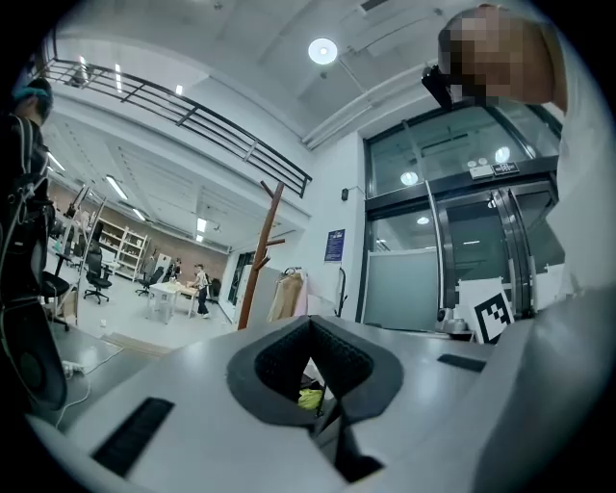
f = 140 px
Please tell me the depth of pixel (244, 121) as seen from the camera. No need to be exact.
Answer: 2.3 metres
Pixel (285, 251) is how far from the camera? No need to be exact.
Answer: 3.0 metres
Along the camera's depth axis, how much farther is pixel (187, 320) than pixel (390, 201)? No need to be exact.
Answer: 1.2 metres
Estimate, in the real 3D scene, the distance from pixel (347, 210) to pixel (244, 121). No need to be exact.
Answer: 2.8 metres
How far is pixel (259, 219) from me, looking through this camera? No need to be exact.
Answer: 3.5 metres
What's the camera depth reading for pixel (241, 137)? No need to be exact.
Answer: 2.2 metres
